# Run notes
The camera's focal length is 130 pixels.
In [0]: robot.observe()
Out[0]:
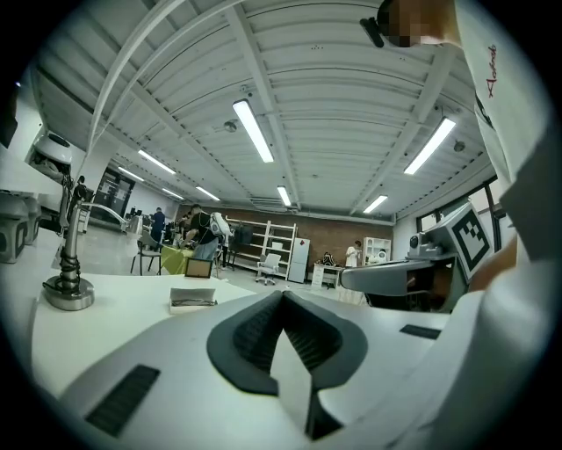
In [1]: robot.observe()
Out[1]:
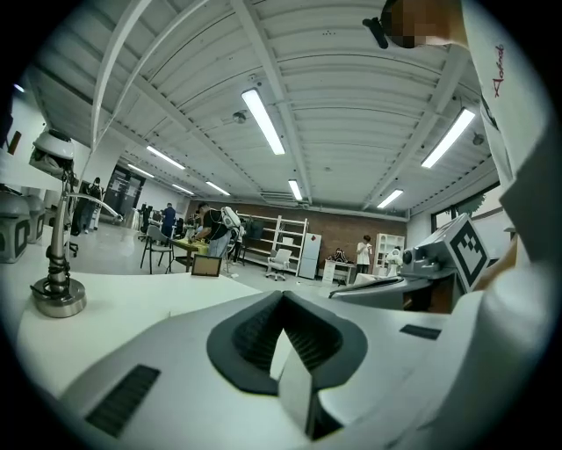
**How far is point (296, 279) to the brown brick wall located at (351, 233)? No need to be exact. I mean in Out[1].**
It's about 2.5 m.

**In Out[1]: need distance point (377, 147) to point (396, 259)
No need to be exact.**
Around 2.0 m, point to point.

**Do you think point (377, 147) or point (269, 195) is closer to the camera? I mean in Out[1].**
I'd say point (377, 147).

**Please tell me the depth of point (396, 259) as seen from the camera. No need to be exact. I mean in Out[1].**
1.0 m from the camera.

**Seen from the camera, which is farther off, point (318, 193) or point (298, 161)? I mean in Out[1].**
Point (318, 193).

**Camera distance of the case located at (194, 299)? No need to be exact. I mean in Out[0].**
Somewhere near 0.4 m.

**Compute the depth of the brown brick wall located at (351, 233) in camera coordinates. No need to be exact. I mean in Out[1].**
Close to 4.3 m.

